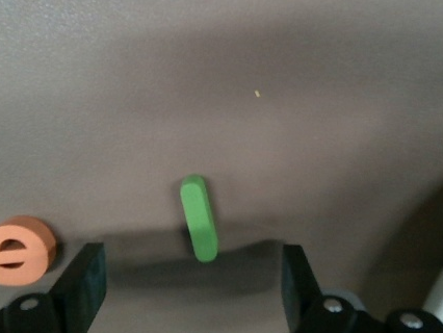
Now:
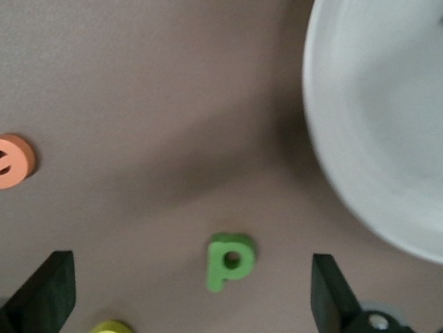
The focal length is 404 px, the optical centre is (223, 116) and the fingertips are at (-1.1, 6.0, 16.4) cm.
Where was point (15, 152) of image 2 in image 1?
[35, 246]
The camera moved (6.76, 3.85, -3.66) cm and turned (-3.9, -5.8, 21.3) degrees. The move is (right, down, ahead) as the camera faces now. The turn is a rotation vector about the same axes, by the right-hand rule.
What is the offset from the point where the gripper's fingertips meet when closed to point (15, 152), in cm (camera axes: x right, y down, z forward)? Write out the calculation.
Match in image 1: (35, 246)
Lens distortion: small
Without the rotation = (35, 246) rotated by (3.9, 5.8, -21.3) degrees = (136, 261)
Shift in x = 136 - 15 = 121 px
Pixels from centre = 136 - 223 = -87 px
Depth = (focal length * move right - pixels from centre * move ahead) / shift = (404 * 6.76 - (-87) * (-3.66)) / 121 = (2731.04 - 318.42) / 121 = 2412.62 / 121 = 19.9 cm
Right of the camera = (x - centre x) * depth / focal length = (15 - 223) * 19.9 / 404 = -10.2 cm
Down from the camera = (y - centre y) * depth / focal length = (152 - 116) * 19.9 / 404 = 1.8 cm
From the fingertips = (right, down, depth) - fingertips = (-10.2, 1.8, 19.9) - (-1.1, 6.0, 16.4) = (-9.1, -4.2, 3.5) cm
If I closed now, would that point be between the fingertips? no
